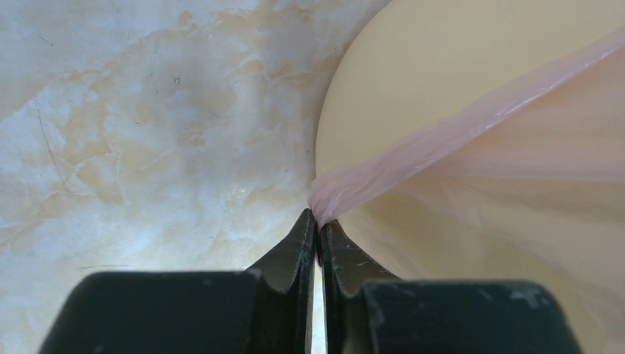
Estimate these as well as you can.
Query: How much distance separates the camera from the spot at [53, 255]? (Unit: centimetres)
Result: 13.3 cm
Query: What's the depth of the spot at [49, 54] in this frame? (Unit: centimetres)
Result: 11.2 cm
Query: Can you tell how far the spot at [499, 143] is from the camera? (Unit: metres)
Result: 0.101 m
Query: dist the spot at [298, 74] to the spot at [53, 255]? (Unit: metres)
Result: 0.142 m
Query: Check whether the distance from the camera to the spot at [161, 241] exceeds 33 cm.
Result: no
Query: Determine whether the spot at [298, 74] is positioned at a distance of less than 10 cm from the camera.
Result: no
